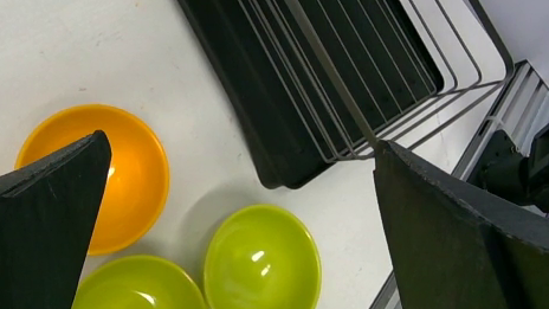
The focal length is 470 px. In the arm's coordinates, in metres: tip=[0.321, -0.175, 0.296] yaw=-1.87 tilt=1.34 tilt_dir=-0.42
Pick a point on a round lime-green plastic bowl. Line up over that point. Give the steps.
Round lime-green plastic bowl: pixel (262, 272)
Spot straight below the gripper: (87, 239)
Error right in the image ~ 0.152 m
Error up in the image ~ -0.019 m
Image right, in the arm's axes = (cos(yaw), sin(yaw)) = (cos(-1.87), sin(-1.87)) = (-0.295, -0.956)
Image up, in the arm's axes = (-sin(yaw), cos(yaw)) = (0.956, -0.295)
Move = error right * image right + error up * image up = 0.152 * (-0.295, -0.956) + (-0.019) * (0.956, -0.295) = (-0.063, -0.140) m
Goal = tip + move = (0.321, -0.175) + (-0.063, -0.140) = (0.258, -0.315) m
Distance to move = sqrt((-0.063)**2 + (-0.140)**2) = 0.154 m
Lined up already (within 0.02 m)? 0.154 >= 0.02, so no
